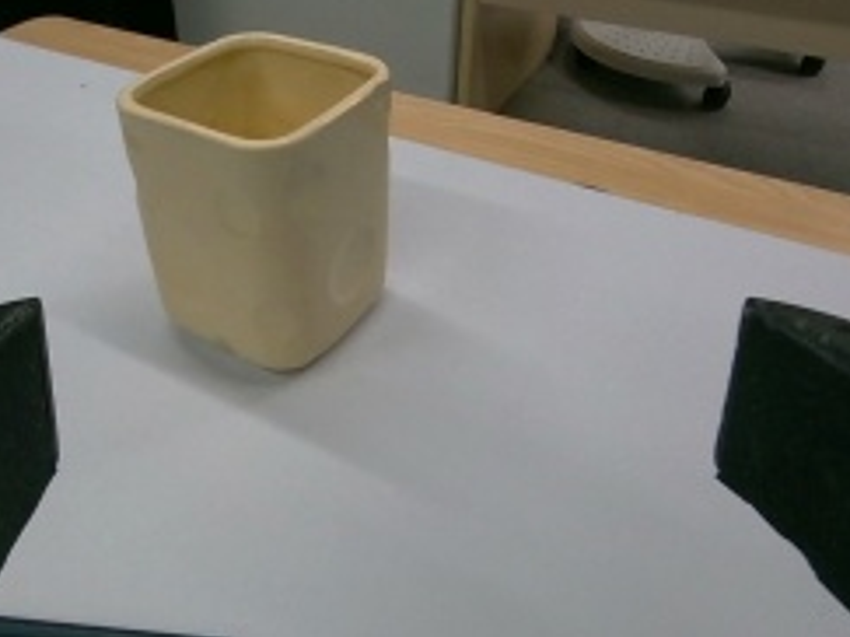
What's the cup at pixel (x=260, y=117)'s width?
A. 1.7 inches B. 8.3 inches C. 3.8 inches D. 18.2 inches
C
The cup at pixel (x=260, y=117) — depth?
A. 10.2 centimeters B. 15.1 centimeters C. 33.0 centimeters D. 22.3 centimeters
C
